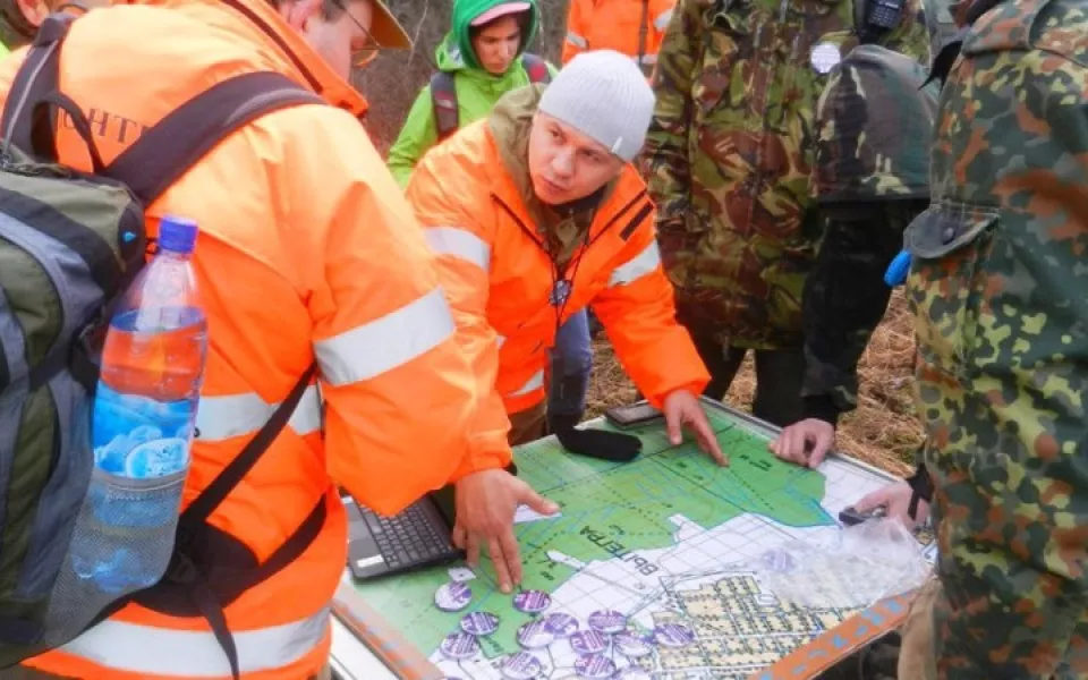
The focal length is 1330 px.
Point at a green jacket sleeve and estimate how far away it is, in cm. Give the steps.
Pixel: (414, 138)
Endpoints: (397, 183), (430, 87)
Apparent size = √((430 − 397)² + (183 − 87)²) = 102 px
Real size ≈ 24.9 cm
Distance from the camera = focal length × real size / apparent size = 1330 × 24.9 / 102 = 324.7 cm
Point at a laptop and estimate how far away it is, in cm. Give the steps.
Pixel: (401, 536)
Endpoints: (348, 550), (452, 524)
Apparent size = √((452 − 348)² + (550 − 524)²) = 107 px
Real size ≈ 15.4 cm
Distance from the camera = focal length × real size / apparent size = 1330 × 15.4 / 107 = 191.4 cm
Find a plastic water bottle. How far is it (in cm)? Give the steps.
Pixel: (144, 418)
Endpoints: (117, 592), (178, 221)
Apparent size = √((178 − 117)² + (592 − 221)²) = 376 px
Real size ≈ 37.9 cm
Distance from the camera = focal length × real size / apparent size = 1330 × 37.9 / 376 = 134.1 cm
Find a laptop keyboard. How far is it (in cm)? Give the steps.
Pixel: (406, 536)
Endpoints: (366, 524), (450, 549)
Apparent size = √((450 − 366)² + (549 − 524)²) = 88 px
Real size ≈ 12.5 cm
Distance from the camera = focal length × real size / apparent size = 1330 × 12.5 / 88 = 188.9 cm
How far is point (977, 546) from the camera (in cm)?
142.6
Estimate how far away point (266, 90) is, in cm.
141.2
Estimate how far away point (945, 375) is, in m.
1.453
